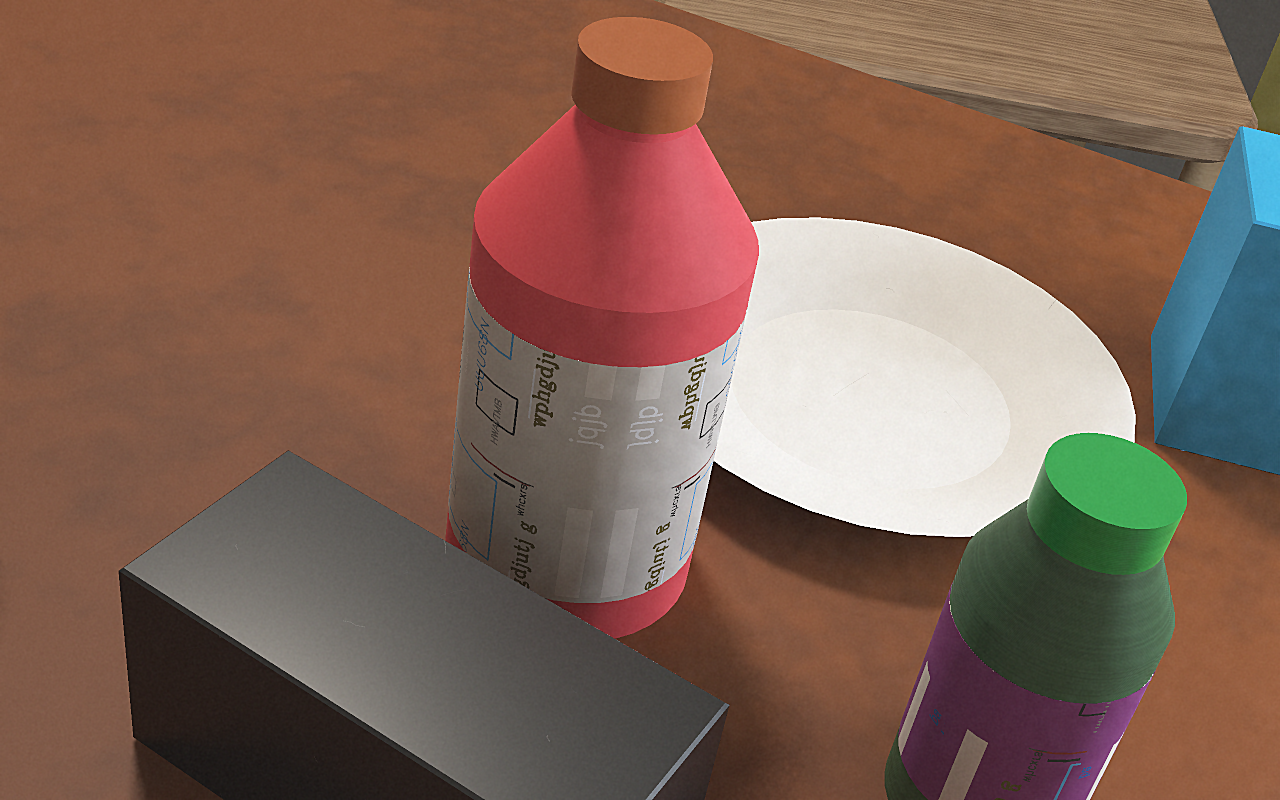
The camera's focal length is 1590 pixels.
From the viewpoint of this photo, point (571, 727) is 323 mm away.
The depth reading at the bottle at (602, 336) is 356 mm.
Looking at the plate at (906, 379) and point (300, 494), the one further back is the plate at (906, 379).
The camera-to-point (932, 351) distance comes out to 539 mm.
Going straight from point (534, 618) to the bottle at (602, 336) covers 64 mm.
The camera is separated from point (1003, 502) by 468 mm.
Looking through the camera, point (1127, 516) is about 323 mm away.
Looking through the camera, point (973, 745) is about 357 mm away.
